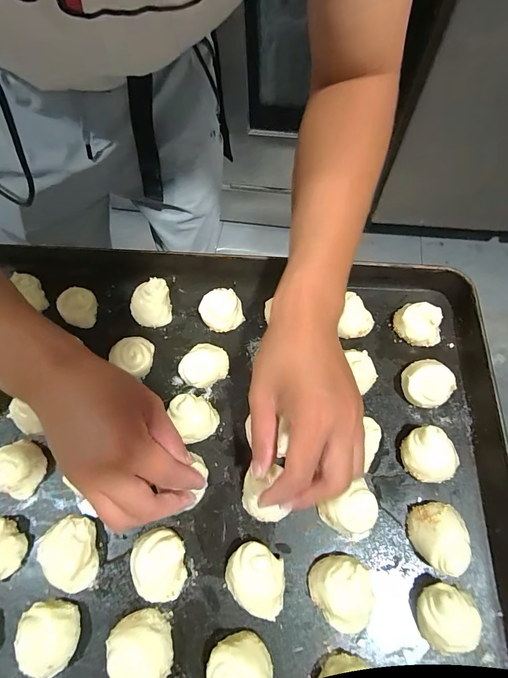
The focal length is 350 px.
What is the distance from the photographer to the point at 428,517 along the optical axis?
27.4cm

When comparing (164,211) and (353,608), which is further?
(164,211)

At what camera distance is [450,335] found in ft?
1.170

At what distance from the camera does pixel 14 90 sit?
16.64 inches

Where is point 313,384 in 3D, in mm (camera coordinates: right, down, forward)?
(38, 29, 227)

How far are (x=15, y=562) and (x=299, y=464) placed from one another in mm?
256

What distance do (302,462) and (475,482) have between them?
0.181 meters

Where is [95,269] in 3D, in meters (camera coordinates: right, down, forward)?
(-0.185, -0.081, 0.409)

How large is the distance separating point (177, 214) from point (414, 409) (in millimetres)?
497

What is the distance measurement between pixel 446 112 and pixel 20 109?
117.3cm

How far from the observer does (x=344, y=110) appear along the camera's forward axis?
0.923 feet

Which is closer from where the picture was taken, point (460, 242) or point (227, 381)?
point (227, 381)

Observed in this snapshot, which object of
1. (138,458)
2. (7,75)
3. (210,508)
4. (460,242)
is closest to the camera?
(138,458)

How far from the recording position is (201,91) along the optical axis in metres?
0.469

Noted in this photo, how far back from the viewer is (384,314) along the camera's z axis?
374mm

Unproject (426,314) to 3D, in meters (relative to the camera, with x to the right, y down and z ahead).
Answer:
(0.165, -0.023, 0.335)

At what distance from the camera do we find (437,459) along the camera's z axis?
0.287m

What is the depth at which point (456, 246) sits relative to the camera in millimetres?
1461

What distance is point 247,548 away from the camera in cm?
26.8

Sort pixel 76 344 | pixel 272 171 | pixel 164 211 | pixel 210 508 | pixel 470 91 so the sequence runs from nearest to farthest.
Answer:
pixel 76 344, pixel 210 508, pixel 164 211, pixel 470 91, pixel 272 171

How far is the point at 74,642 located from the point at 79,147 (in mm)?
542

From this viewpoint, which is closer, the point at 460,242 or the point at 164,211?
the point at 164,211

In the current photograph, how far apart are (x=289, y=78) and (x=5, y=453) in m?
1.081
